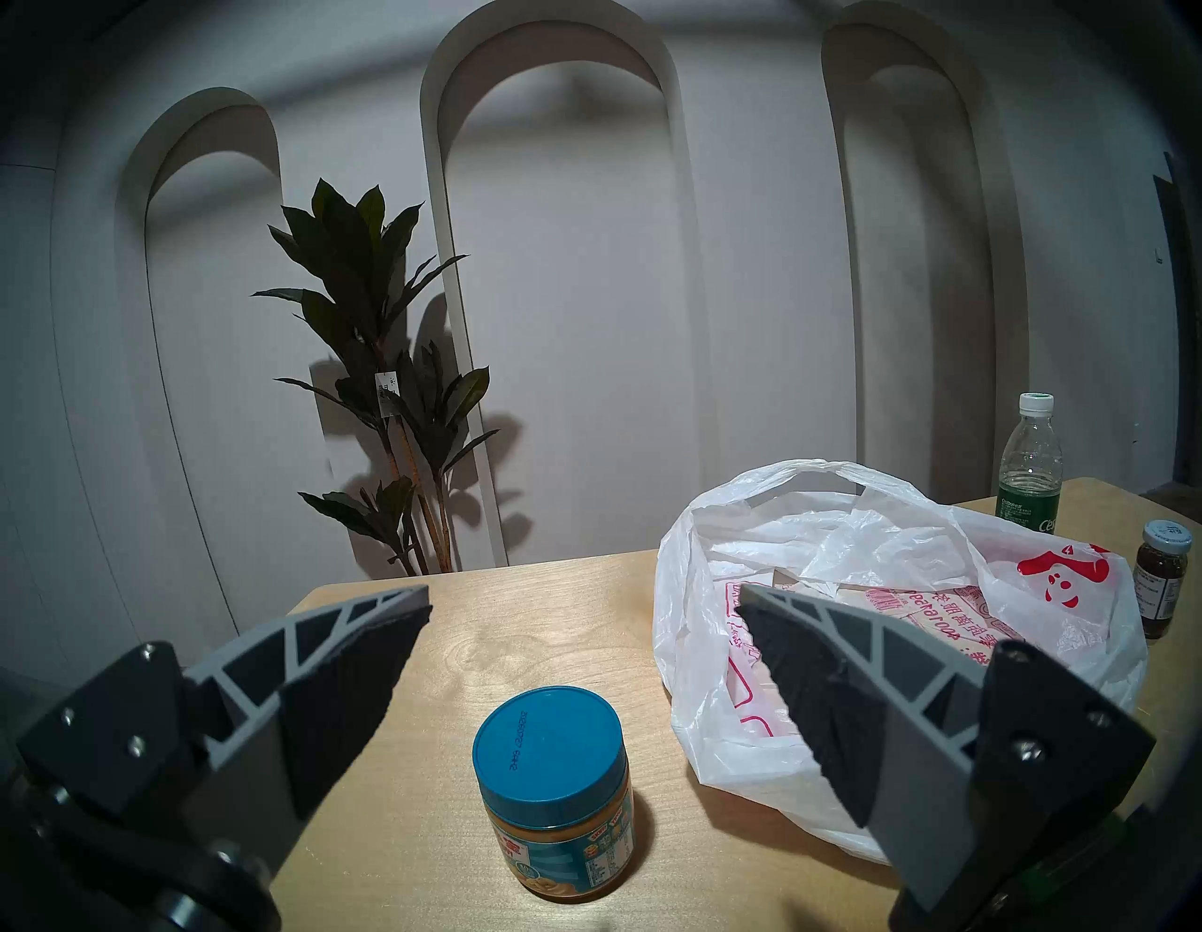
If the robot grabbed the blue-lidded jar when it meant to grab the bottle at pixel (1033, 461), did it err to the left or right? left
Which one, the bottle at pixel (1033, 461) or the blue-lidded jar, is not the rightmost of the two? the blue-lidded jar
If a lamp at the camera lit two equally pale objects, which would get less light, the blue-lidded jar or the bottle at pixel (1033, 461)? the bottle
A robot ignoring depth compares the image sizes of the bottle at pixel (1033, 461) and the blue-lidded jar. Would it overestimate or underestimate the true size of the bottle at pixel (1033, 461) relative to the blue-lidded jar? underestimate
